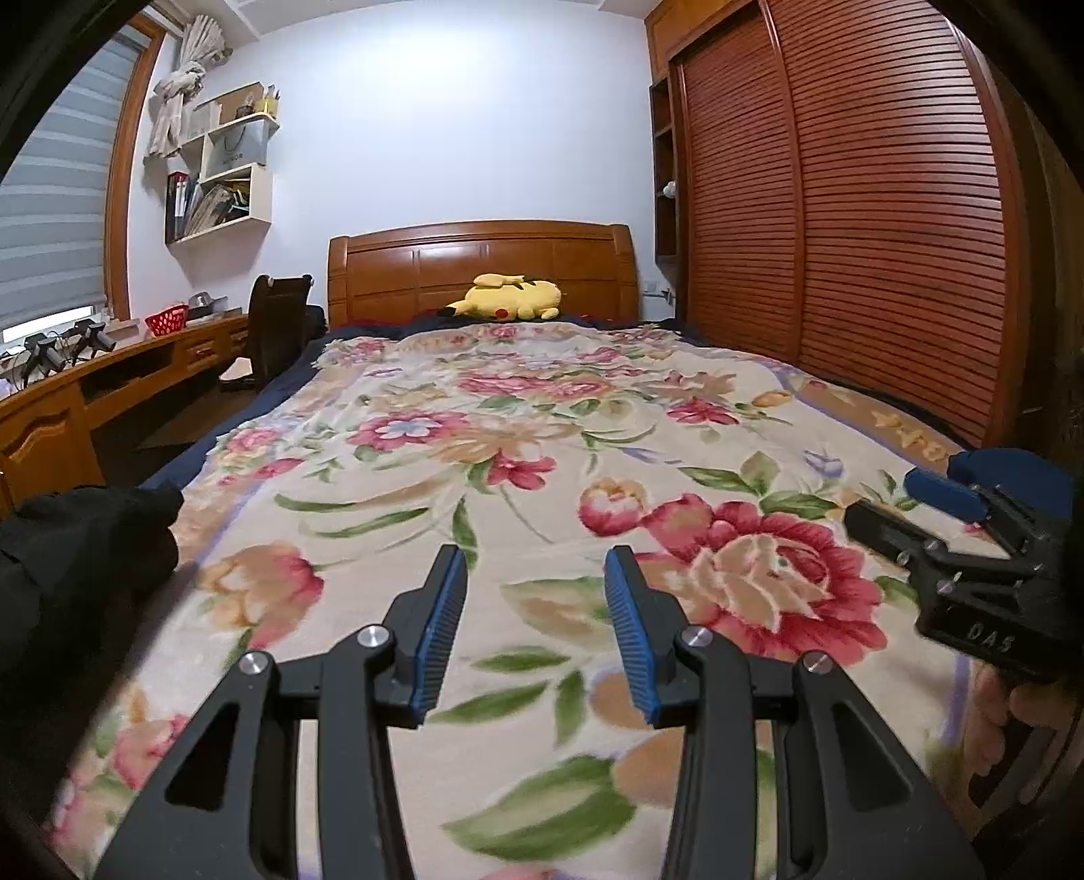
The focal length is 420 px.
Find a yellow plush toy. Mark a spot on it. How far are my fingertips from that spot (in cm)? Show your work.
Where the fingertips would meet: at (536, 557), depth ≈ 13.1 cm
Yellow plush toy: at (509, 298), depth ≈ 160.7 cm
Ahead = object depth − fingertip depth = 160.7 − 13.1 = 147.6 cm
Right of the fingertips ≈ -11.2 cm
Down from the fingertips ≈ -64.4 cm
Distance = √(ahead² + right² + down²) = √(147.6² + (-11.2)² + (-64.4)²) = 161.4 cm
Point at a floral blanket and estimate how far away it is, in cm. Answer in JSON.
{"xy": [515, 434], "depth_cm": 66.5}
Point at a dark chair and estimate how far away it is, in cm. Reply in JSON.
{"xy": [278, 325], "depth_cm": 113.7}
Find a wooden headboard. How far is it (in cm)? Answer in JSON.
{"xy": [482, 268], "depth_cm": 175.5}
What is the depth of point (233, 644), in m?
0.243
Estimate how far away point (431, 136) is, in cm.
153.0
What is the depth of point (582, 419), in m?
0.728
